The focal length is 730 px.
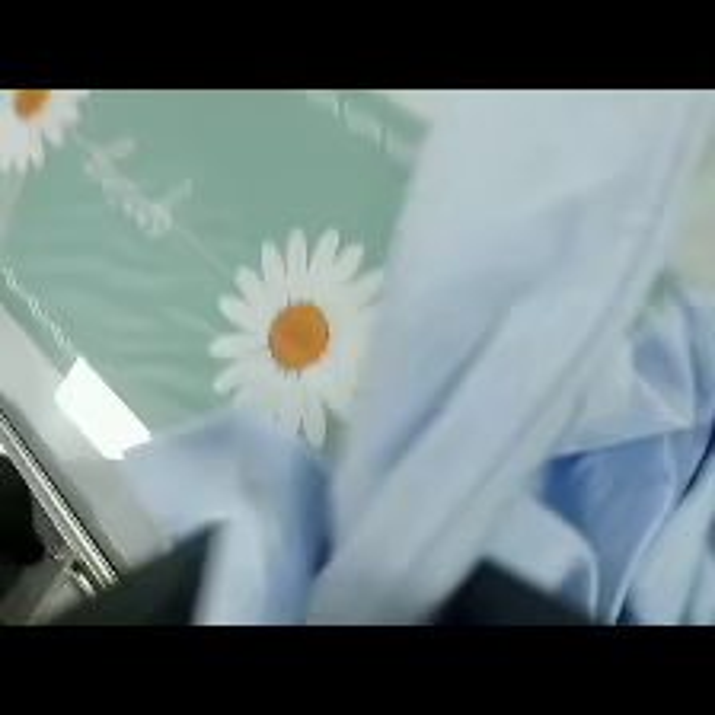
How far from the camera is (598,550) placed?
0.296 meters

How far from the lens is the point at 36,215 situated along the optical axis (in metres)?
0.514

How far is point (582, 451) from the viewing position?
304 millimetres

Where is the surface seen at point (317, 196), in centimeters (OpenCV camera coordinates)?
(0.4, -10.9, 39.7)

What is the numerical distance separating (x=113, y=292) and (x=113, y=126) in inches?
4.57

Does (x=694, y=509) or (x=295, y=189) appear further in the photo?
(x=295, y=189)

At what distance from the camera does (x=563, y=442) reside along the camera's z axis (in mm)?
305

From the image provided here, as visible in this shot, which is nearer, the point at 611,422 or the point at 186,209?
the point at 611,422

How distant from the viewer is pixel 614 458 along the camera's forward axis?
0.300 metres

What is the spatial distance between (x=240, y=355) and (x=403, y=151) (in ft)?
0.456

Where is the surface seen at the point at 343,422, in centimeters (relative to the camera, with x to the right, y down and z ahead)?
(1.7, 1.3, 37.2)

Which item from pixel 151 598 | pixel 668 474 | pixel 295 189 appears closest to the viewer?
pixel 151 598

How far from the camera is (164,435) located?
429 mm

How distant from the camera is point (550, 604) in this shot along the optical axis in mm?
138

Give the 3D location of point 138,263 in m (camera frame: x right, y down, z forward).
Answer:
(-0.108, -0.084, 0.459)

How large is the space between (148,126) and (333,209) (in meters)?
0.161

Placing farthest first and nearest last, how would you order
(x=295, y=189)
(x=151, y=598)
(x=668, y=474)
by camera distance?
(x=295, y=189) → (x=668, y=474) → (x=151, y=598)

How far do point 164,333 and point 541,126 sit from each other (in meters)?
0.236

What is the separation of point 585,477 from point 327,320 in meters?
0.152

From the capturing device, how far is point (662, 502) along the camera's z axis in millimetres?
289

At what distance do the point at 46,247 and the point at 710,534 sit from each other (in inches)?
17.05

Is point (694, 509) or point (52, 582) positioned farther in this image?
point (52, 582)

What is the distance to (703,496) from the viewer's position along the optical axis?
29.0cm
